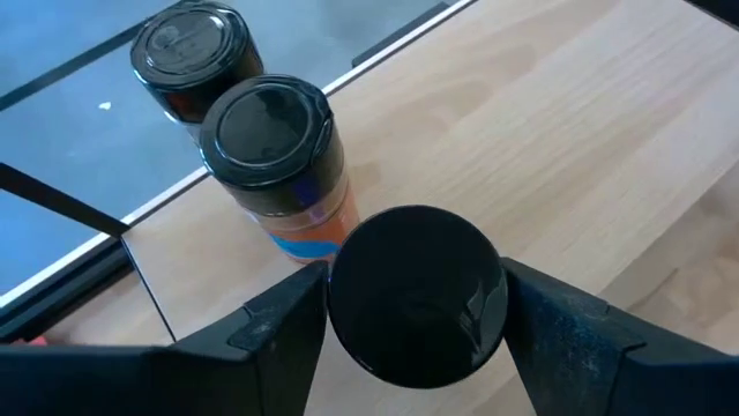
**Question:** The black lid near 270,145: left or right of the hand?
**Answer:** left

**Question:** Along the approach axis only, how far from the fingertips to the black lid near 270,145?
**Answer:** approx. 17 mm

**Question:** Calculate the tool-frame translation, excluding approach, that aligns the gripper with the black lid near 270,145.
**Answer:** 41 mm to the left, 35 mm up

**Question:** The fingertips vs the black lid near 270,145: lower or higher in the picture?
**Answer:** lower

